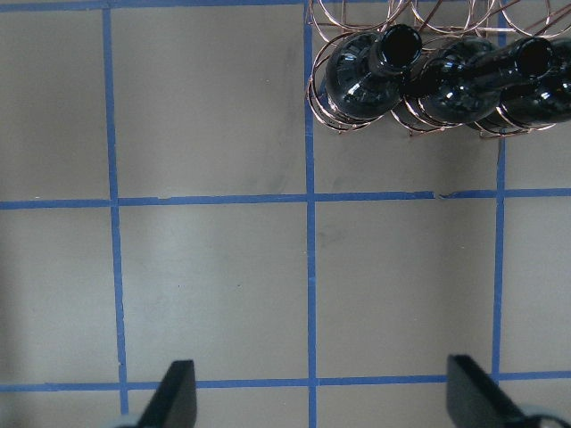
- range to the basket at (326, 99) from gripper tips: 28 cm
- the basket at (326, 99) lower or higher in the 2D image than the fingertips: higher
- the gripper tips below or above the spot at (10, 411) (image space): above
